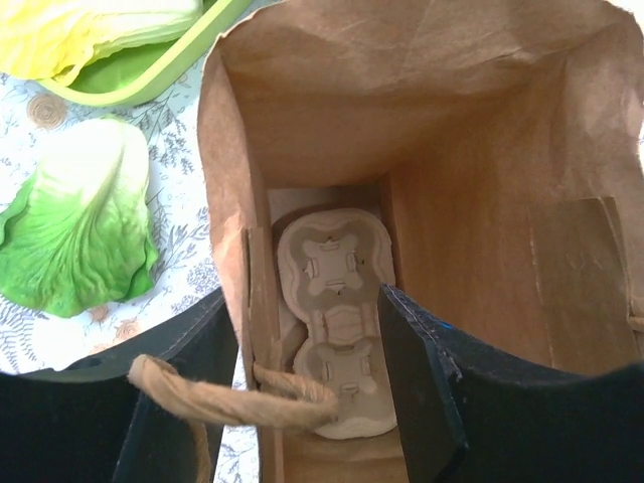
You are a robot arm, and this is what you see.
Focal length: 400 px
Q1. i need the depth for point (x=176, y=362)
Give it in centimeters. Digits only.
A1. 8.0

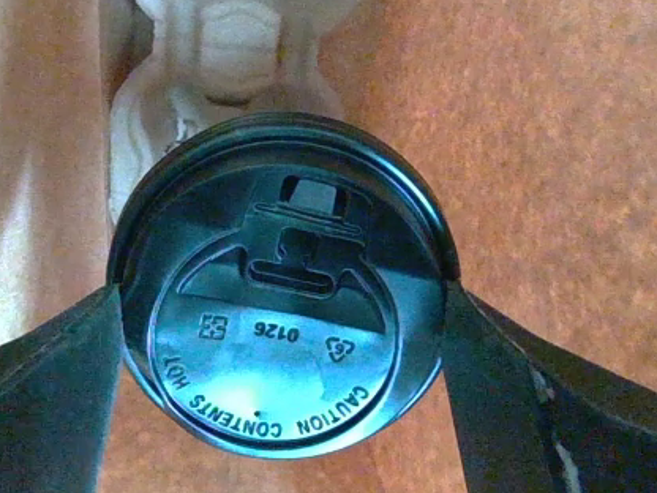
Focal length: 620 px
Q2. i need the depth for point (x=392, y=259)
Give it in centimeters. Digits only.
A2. 14.4

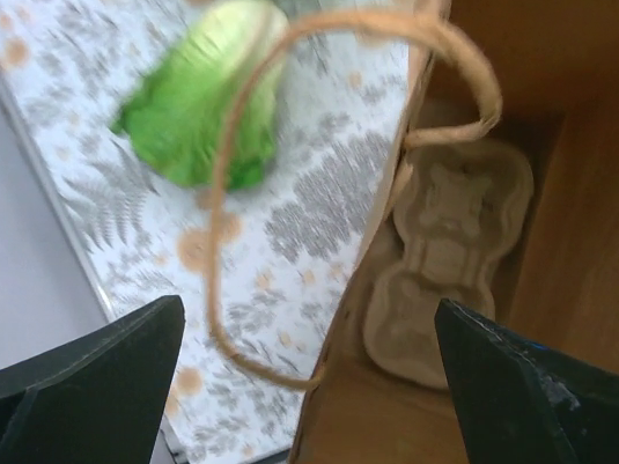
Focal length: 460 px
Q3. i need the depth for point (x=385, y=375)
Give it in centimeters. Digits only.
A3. 40.8

